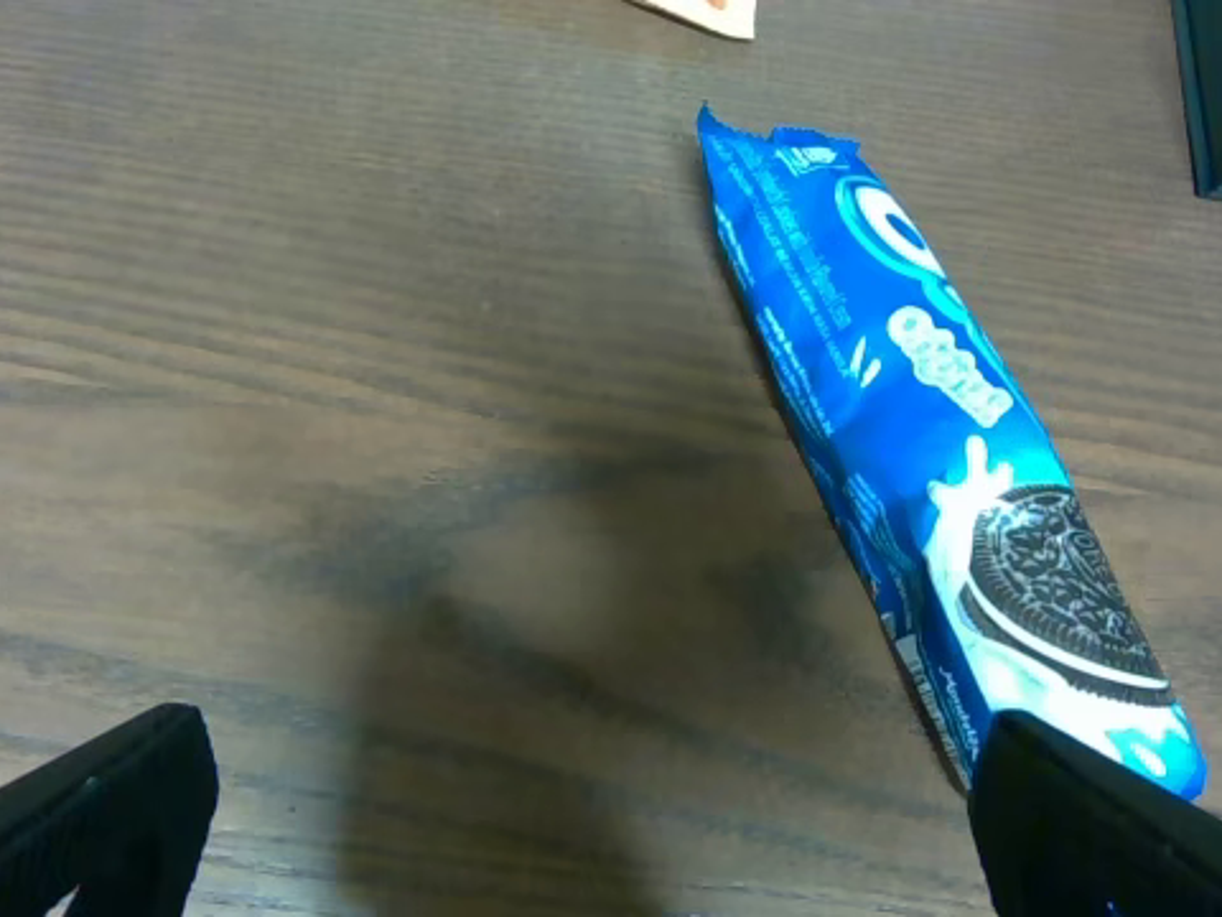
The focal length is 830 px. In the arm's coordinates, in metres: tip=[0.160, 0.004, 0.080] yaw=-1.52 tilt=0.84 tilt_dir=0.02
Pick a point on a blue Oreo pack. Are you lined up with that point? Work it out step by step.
Blue Oreo pack: pixel (1014, 632)
Going straight down, the gripper lands at: (561, 772)
Error right in the picture ≈ 0.084 m
Error up in the picture ≈ 0.025 m
Picture right, in the arm's axes = (cos(yaw), sin(yaw)) = (cos(-1.52), sin(-1.52)) = (0.051, -0.999)
Picture up, in the arm's axes = (-sin(yaw), cos(yaw)) = (0.999, 0.051)
Move = error right × picture right + error up × picture up = 0.084 × (0.051, -0.999) + 0.025 × (0.999, 0.051) = (0.029, -0.083) m
Goal = tip + move = (0.160, 0.004) + (0.029, -0.083) = (0.189, -0.079) m
Distance to move = √(0.029² + (-0.083)²) = 0.088 m
Lined up (within 0.02 m)? 0.088 ≥ 0.02, so no
